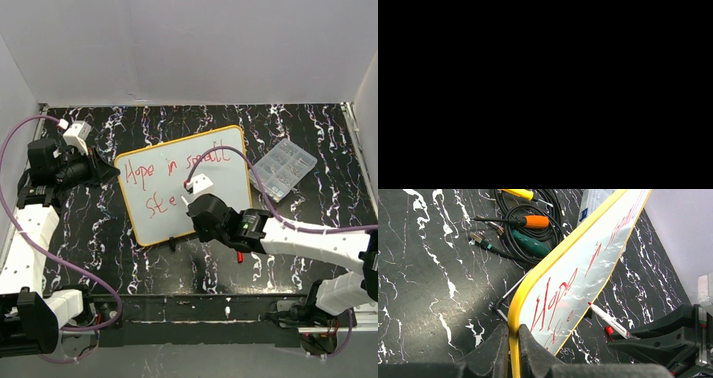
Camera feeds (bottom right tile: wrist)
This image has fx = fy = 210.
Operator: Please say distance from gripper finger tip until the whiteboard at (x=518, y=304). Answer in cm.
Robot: Close to 3.2 cm.
